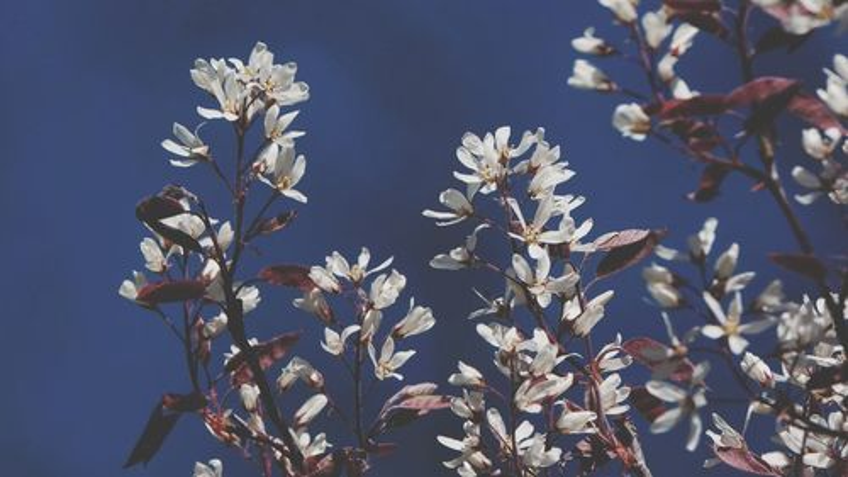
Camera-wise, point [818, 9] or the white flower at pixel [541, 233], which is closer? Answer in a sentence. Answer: Point [818, 9] is closest.
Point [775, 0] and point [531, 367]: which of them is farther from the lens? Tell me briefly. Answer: point [531, 367]
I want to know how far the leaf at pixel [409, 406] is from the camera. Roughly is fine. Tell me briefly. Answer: Approximately 66 cm.
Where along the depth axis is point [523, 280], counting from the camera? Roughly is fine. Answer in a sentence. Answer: Its depth is about 66 cm.
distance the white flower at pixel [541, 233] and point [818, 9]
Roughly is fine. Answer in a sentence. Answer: They're about 18 cm apart.
